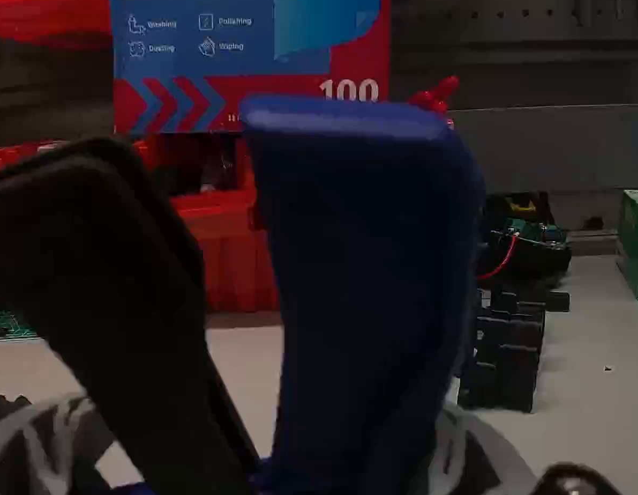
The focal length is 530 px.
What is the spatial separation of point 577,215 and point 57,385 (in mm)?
637

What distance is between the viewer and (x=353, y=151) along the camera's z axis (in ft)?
0.218

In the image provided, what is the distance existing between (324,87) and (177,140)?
129 mm

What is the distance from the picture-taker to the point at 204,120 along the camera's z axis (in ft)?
1.093

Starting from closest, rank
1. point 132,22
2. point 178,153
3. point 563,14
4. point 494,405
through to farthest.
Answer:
point 494,405, point 132,22, point 178,153, point 563,14

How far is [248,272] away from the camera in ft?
1.431

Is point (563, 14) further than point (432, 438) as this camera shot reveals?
Yes

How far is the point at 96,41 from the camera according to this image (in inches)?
17.72

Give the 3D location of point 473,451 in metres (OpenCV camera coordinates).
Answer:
(0.028, 0.036, 0.094)

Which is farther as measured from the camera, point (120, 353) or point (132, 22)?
point (132, 22)

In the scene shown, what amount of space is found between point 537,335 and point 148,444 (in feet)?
0.908

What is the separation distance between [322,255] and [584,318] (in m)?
0.395

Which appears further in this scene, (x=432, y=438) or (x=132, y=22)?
(x=132, y=22)

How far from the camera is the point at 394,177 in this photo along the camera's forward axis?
6.8cm

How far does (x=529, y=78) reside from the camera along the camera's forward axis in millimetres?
541

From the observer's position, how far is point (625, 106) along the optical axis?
0.510 m

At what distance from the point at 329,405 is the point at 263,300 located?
358 mm

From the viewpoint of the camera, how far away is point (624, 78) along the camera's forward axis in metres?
0.549

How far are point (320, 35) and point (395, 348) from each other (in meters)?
0.282

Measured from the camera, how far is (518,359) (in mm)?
281

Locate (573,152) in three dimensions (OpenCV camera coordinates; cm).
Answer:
(25.2, -9.3, 52.3)

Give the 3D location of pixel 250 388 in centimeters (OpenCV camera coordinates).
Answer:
(-4.0, 8.7, 31.9)

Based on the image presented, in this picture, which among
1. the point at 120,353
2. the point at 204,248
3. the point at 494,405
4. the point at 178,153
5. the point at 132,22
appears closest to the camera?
the point at 120,353
